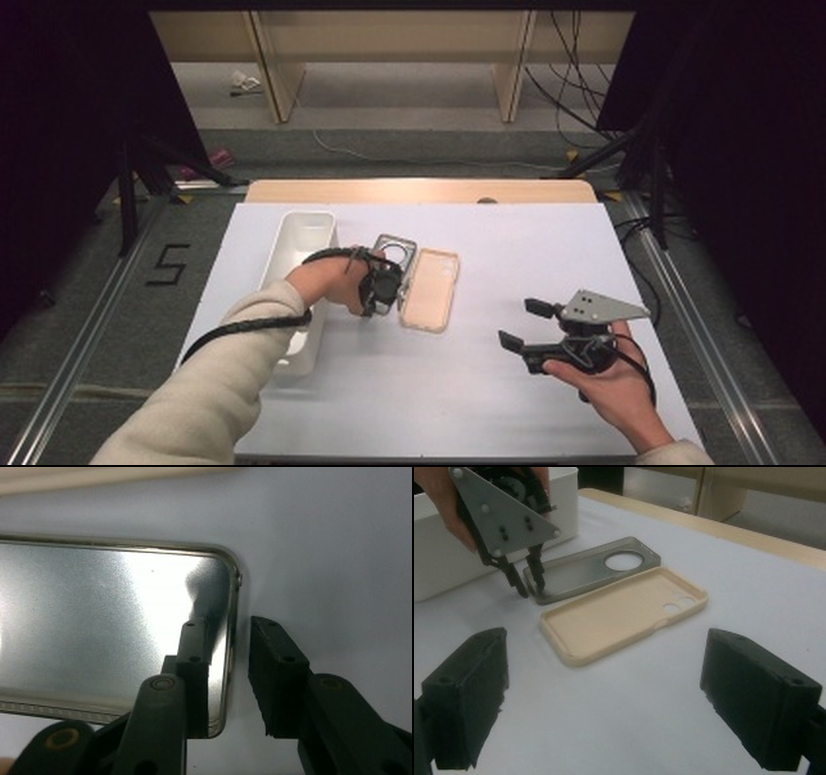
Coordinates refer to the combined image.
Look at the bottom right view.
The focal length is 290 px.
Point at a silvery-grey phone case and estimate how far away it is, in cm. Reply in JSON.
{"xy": [591, 569], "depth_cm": 37.6}
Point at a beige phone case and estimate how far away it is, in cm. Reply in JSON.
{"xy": [623, 609], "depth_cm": 31.1}
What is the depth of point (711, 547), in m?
0.397
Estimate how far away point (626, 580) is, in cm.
33.8
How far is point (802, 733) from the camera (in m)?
0.067
